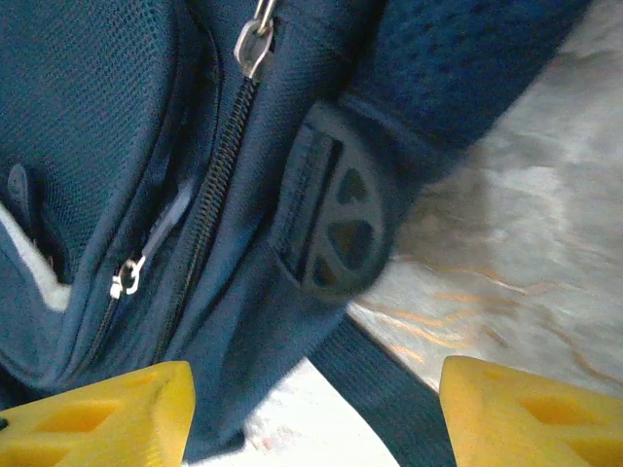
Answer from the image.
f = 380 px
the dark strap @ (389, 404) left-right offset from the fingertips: 2.4 cm to the right
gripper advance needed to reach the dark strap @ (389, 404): 1.7 cm
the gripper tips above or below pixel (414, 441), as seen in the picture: above
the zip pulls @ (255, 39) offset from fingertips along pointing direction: 2.3 cm
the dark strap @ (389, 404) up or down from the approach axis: down
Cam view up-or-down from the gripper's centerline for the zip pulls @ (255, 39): up
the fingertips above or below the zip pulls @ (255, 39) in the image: below
